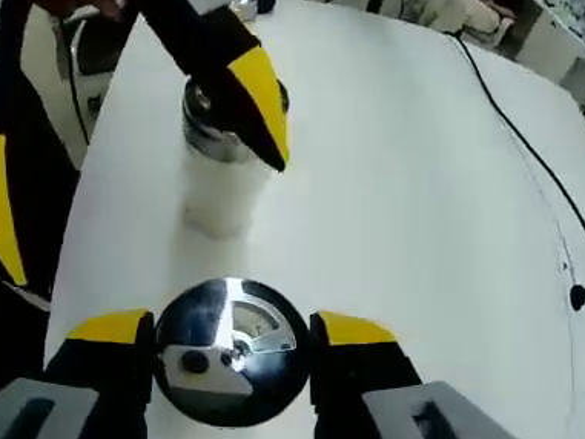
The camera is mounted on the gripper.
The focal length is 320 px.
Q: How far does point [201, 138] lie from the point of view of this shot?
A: 14.3 centimeters.
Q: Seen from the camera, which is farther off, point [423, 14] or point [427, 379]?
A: Point [423, 14].
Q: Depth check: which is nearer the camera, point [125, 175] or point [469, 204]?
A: Point [125, 175].
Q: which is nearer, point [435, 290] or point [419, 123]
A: Point [435, 290].
